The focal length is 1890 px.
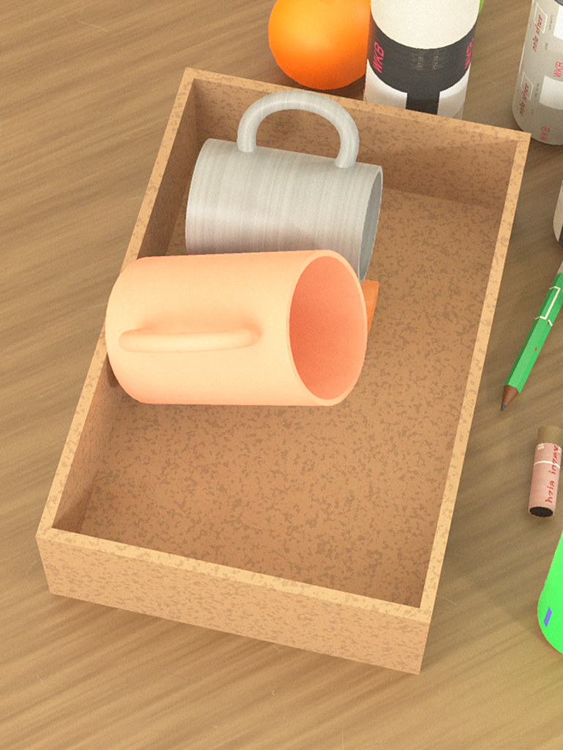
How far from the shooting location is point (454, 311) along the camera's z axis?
1.087 metres

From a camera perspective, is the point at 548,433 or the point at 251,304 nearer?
the point at 251,304

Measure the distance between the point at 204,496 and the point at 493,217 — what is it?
0.248m

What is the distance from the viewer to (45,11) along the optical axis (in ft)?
3.914

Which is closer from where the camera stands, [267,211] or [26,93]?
[267,211]

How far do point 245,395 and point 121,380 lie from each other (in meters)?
0.073

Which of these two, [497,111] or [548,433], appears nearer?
[548,433]

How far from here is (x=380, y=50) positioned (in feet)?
3.470

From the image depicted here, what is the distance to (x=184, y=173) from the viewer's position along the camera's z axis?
3.640ft

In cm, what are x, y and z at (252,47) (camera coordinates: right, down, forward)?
(-1.8, -20.5, 118.0)

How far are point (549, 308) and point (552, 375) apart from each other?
0.039m

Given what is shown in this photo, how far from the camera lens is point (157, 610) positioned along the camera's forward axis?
3.252 feet

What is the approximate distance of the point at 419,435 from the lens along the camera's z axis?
1.049 m

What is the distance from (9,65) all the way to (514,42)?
12.45 inches

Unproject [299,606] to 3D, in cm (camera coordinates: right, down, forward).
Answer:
(0.9, 11.5, 93.9)

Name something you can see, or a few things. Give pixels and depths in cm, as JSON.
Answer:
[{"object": "mug", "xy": [238, 329], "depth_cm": 92.6}]

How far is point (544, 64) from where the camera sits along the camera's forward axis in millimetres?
1083

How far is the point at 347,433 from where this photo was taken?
1.049 metres
